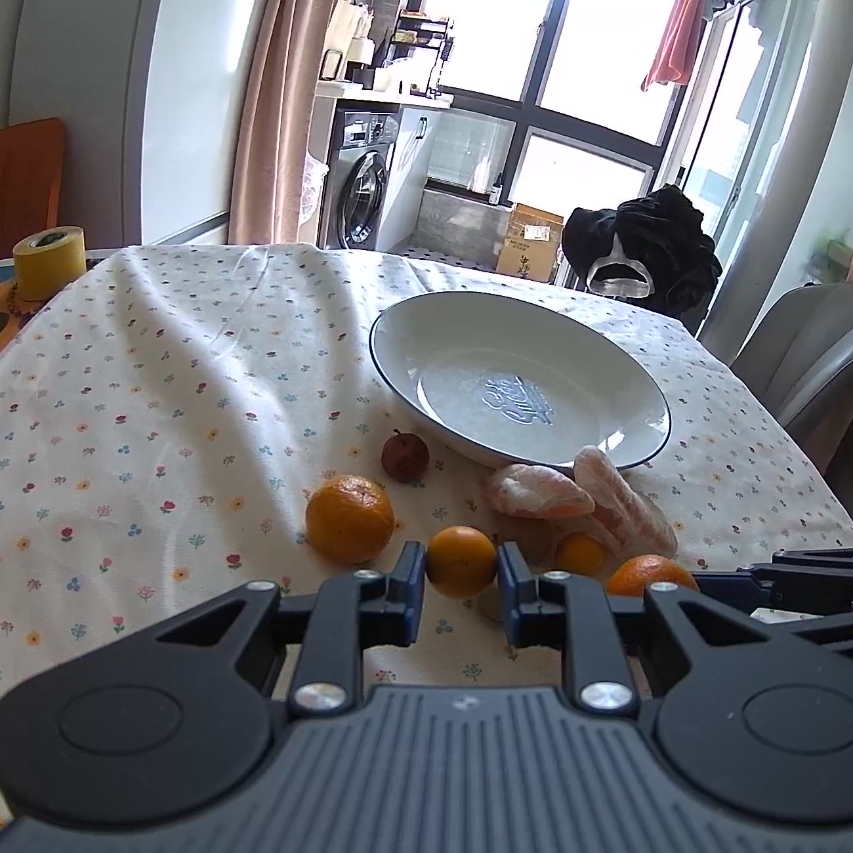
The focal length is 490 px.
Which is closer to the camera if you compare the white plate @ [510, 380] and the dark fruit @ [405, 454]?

dark fruit

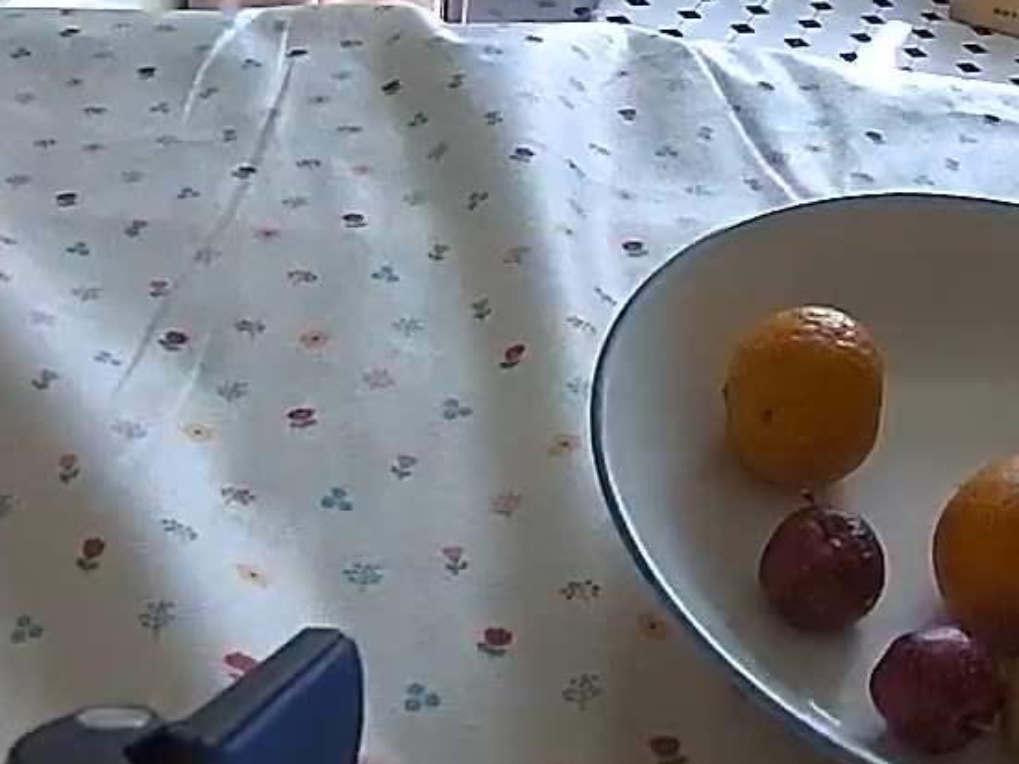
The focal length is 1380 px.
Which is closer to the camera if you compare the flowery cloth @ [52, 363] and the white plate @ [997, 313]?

flowery cloth

